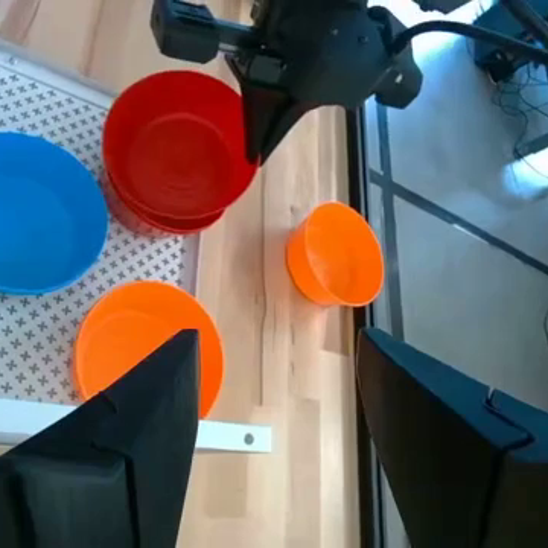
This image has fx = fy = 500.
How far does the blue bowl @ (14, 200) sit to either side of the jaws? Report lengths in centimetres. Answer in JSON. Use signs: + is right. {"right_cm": -19.0}
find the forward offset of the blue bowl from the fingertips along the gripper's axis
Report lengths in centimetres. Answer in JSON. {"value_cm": 28.3}
